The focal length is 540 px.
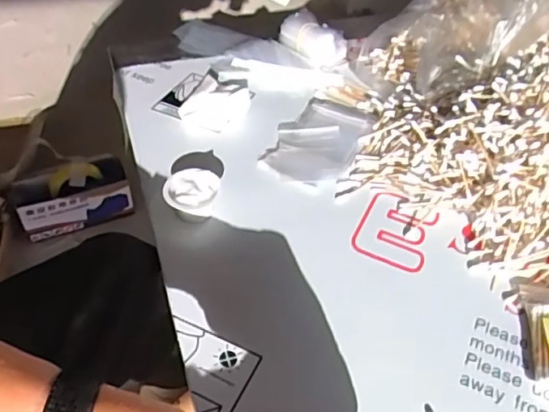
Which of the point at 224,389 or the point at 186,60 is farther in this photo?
the point at 186,60

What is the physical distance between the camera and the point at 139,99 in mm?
656

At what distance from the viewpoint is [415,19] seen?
645 mm

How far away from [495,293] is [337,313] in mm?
144

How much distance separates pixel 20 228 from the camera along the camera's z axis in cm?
102.0

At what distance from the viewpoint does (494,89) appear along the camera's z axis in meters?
0.504

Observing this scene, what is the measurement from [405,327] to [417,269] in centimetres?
6.5

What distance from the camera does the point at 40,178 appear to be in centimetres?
106.5

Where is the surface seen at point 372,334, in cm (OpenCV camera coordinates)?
(8.2, 10.8, 44.8)

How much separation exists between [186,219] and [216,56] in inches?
11.24

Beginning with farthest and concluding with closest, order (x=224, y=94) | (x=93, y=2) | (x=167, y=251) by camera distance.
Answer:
(x=93, y=2) > (x=224, y=94) > (x=167, y=251)

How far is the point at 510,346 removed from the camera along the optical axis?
1.446 ft

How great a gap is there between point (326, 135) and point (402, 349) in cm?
25.7

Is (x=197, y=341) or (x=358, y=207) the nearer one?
(x=197, y=341)

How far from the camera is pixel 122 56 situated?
2.312ft

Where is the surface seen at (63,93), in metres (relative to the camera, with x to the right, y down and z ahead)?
(-0.529, -0.282, 1.362)

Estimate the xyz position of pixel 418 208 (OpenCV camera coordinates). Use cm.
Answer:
(14.4, 0.3, 53.6)

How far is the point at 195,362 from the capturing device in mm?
423

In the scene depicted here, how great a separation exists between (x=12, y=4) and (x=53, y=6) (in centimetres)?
13.2

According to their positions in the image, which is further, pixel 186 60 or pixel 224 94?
pixel 186 60

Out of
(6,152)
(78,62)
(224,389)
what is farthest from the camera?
(78,62)

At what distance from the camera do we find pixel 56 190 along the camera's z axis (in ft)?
3.341
